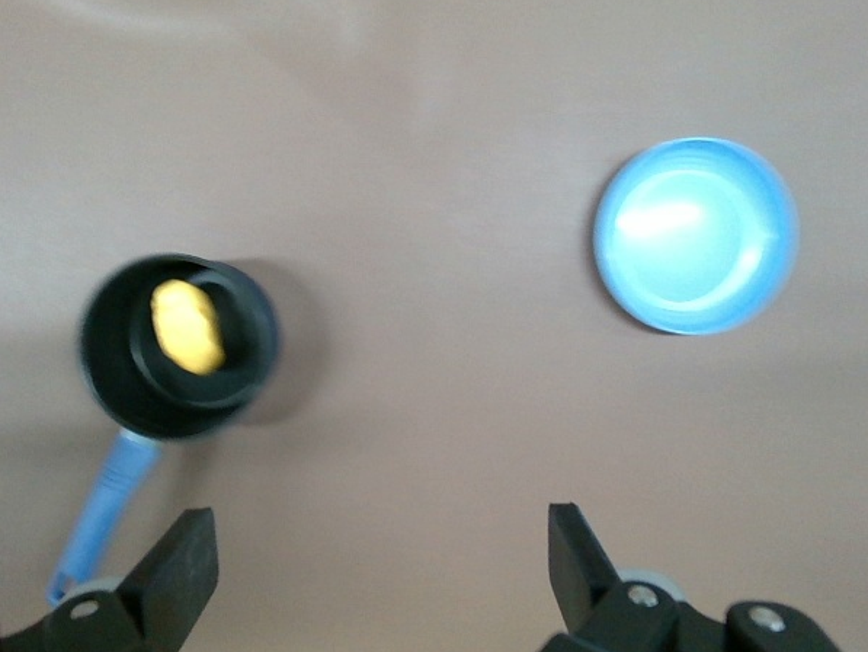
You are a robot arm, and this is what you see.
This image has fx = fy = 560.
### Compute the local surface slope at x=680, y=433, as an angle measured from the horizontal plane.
about 0 degrees

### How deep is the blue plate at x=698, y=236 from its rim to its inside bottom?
about 1.4 cm

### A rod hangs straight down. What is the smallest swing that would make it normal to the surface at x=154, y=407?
about 83 degrees

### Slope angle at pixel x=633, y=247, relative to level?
about 3 degrees

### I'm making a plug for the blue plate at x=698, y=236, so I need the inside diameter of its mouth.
about 19.2 cm

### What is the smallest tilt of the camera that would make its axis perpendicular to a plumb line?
about 84 degrees

